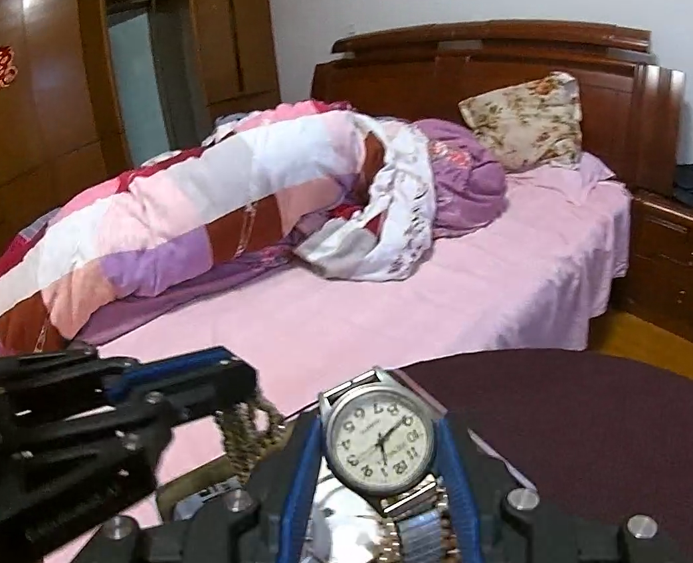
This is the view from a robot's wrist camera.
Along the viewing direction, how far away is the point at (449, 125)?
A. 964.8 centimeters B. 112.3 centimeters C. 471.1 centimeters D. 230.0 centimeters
B. 112.3 centimeters
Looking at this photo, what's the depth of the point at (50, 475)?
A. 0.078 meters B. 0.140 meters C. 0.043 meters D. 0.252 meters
A. 0.078 meters
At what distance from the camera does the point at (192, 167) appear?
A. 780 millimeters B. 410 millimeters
A. 780 millimeters
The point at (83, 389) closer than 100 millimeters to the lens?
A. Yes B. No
B. No
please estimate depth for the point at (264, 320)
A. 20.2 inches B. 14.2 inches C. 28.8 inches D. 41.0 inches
C. 28.8 inches
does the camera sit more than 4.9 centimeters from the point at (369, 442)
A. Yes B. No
A. Yes
